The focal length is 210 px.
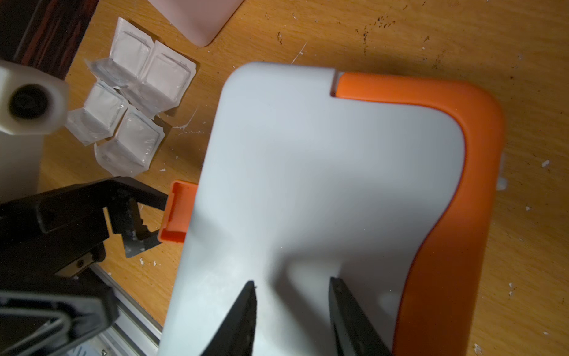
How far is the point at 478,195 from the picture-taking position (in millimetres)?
83

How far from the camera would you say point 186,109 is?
327mm

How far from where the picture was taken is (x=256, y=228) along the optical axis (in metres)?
0.109

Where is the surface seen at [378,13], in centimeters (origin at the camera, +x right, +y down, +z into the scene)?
(12.0, -19.6, 25.6)

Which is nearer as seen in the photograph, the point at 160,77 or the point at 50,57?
the point at 160,77

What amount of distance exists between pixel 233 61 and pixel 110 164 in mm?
246

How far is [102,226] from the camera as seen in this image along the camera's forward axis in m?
0.166

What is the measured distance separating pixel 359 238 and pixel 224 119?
0.313ft

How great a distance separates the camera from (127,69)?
1.202 feet

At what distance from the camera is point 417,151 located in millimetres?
90

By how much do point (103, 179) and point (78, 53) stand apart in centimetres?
43.5

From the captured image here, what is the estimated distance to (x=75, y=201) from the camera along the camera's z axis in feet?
0.465

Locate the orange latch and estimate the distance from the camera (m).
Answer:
[176,211], 0.159 m

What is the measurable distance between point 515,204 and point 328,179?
0.763 feet

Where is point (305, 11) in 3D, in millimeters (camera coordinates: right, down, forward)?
(30, -220, 285)

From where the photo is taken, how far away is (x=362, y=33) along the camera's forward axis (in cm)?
25.9

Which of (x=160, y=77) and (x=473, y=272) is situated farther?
(x=160, y=77)

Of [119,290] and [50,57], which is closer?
[119,290]

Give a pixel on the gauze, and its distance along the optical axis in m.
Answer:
(134,96), 0.336 m
